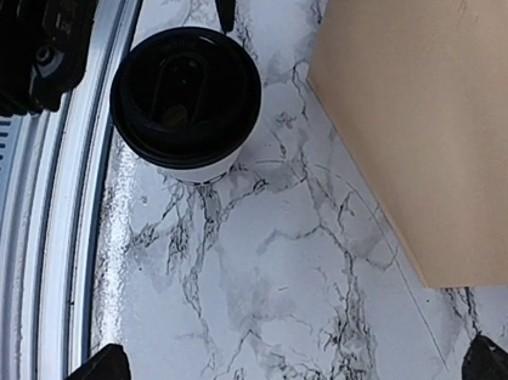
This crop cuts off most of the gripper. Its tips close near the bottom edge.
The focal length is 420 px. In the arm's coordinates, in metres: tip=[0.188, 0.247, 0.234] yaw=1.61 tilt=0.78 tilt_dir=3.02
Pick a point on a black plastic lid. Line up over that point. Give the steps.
Black plastic lid: at (186, 89)
Where the gripper would land: (252, 318)
Gap right in the image ≈ -0.044 m
Gap up in the image ≈ 0.129 m
Image right, in the arm's axes = (cos(yaw), sin(yaw)) = (cos(1.61), sin(1.61)) = (-0.039, 0.999)
Image up, in the arm's axes = (-sin(yaw), cos(yaw)) = (-0.999, -0.039)
Move = gap right × image right + gap up × image up = -0.044 × (-0.039, 0.999) + 0.129 × (-0.999, -0.039) = (-0.127, -0.049) m
Target = tip + move = (0.188, 0.247) + (-0.127, -0.049) = (0.061, 0.198) m
Distance to move = √((-0.127)² + (-0.049)²) = 0.136 m
Lined up before moving (within 0.02 m)? 0.136 ≥ 0.02, so no
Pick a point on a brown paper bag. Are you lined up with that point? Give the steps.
Brown paper bag: at (502, 95)
Where the gripper would land: (252, 318)
Gap right in the image ≈ 0.093 m
Gap up in the image ≈ 0.094 m
Image right, in the arm's axes = (cos(yaw), sin(yaw)) = (cos(1.61), sin(1.61)) = (-0.039, 0.999)
Image up, in the arm's axes = (-sin(yaw), cos(yaw)) = (-0.999, -0.039)
Move = gap right × image right + gap up × image up = 0.093 × (-0.039, 0.999) + 0.094 × (-0.999, -0.039) = (-0.098, 0.089) m
Target = tip + move = (0.188, 0.247) + (-0.098, 0.089) = (0.090, 0.336) m
Distance to move = √((-0.098)² + 0.089²) = 0.132 m
Lined up (within 0.02 m)? 0.132 ≥ 0.02, so no
